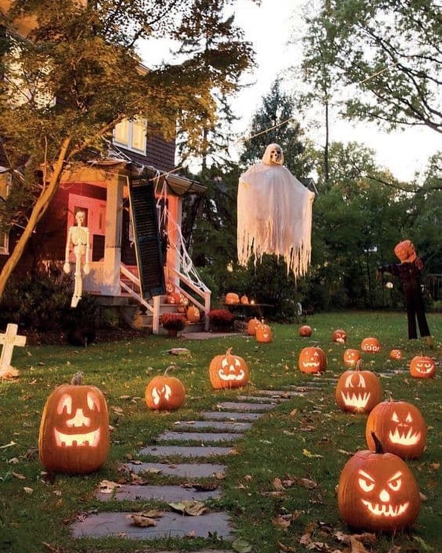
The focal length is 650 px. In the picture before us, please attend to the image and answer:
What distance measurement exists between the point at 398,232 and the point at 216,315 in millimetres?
19568

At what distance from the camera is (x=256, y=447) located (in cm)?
483

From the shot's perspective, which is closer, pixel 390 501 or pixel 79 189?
pixel 390 501

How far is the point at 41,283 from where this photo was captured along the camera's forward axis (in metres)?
12.9

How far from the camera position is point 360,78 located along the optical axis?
55.6 ft

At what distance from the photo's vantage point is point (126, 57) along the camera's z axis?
9.84 metres

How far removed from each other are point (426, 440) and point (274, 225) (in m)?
4.05

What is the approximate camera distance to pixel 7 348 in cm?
800

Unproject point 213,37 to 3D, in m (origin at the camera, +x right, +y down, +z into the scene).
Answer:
(-0.12, -3.93, 10.64)

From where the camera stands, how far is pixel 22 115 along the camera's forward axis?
366 inches

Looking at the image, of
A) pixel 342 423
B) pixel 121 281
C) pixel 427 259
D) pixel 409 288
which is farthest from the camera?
pixel 427 259

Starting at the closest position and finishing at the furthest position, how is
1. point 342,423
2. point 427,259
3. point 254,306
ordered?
point 342,423, point 254,306, point 427,259

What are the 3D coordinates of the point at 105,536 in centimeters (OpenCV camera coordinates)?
(-55, 124, 306)

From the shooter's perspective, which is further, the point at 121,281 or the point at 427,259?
the point at 427,259

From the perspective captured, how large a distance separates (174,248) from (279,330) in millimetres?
3644

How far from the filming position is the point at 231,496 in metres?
3.67

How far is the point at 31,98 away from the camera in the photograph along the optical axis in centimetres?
1020

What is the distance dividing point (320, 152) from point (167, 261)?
141ft

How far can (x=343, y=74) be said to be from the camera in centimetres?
1736

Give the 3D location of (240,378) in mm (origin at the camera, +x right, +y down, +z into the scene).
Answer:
(223, 1173, 7406)

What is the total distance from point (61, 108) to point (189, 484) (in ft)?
23.4

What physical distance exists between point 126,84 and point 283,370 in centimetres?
477

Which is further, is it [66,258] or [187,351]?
[66,258]
